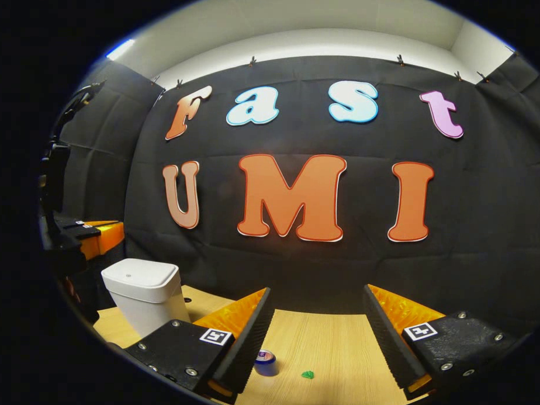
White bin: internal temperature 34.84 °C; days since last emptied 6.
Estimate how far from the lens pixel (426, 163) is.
44.3 cm.

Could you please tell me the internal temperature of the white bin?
The internal temperature of the white bin is 34.84 °C.

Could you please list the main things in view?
Gripper jaws, white bin, large letters, black curtain, wooden table, small blue round object, green scrap

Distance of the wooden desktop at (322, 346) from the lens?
39.6 cm.

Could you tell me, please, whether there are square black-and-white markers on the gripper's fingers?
Yes, there is a square black-and-white marker on each finger.

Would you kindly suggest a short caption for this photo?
Gripper over a table facing colourful letters

